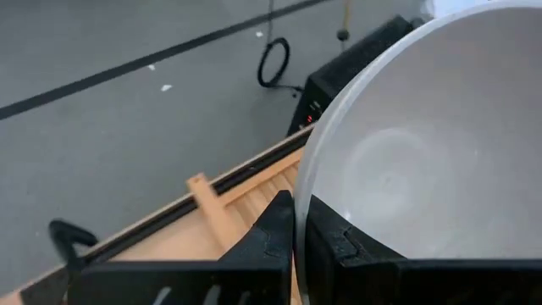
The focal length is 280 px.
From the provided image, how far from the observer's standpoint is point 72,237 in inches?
15.84

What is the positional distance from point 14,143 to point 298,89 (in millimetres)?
1464

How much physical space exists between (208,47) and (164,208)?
1.474 m

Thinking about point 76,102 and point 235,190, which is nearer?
point 235,190

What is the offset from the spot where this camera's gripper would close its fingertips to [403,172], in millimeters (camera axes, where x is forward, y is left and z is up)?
(26, -54, 10)

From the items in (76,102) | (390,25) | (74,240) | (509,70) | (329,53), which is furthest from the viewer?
(329,53)

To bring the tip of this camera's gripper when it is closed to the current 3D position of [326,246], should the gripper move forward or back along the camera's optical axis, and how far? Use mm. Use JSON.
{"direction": "back", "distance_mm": 44}

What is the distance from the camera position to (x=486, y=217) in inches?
5.52

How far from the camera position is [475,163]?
0.139 metres

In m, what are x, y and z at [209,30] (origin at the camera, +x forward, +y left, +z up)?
(1.754, 0.409, 0.797)

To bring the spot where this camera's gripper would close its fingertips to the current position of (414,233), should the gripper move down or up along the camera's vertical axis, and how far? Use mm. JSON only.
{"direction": "down", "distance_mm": 21}

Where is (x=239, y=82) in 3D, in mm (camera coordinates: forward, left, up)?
(1612, 200, 425)

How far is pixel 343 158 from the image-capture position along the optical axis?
4.79 inches

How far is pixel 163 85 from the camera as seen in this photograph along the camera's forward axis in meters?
1.532

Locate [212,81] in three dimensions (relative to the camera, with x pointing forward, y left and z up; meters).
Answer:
(1.589, 0.354, 0.425)

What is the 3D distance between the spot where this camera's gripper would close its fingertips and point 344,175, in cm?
2.9

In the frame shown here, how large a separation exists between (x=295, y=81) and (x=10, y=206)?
1.525m

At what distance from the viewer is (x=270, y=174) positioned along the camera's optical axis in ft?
1.630

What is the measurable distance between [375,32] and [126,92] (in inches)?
50.28

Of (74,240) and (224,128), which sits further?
(224,128)

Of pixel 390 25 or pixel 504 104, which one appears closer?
pixel 504 104

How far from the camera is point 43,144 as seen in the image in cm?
129.8

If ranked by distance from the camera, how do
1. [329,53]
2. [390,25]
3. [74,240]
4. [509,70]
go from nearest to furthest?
[509,70], [74,240], [390,25], [329,53]

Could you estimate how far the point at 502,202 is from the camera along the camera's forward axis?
0.455 feet

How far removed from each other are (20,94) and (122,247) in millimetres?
1503

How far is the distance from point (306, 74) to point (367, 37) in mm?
659

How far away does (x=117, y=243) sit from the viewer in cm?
42.0
